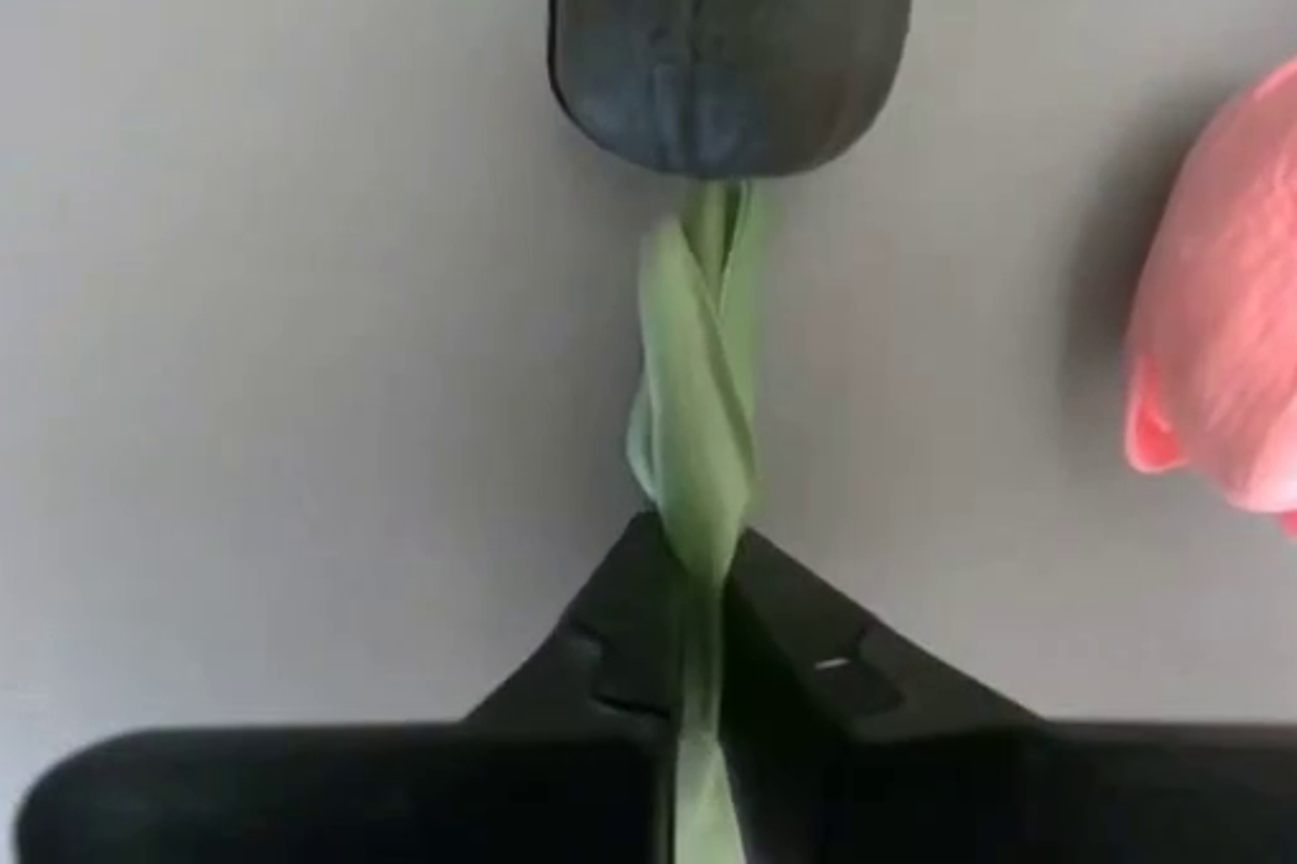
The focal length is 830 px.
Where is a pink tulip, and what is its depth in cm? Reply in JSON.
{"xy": [1280, 299], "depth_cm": 7.7}
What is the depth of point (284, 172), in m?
0.102
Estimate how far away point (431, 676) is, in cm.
11.7
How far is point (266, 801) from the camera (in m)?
0.035
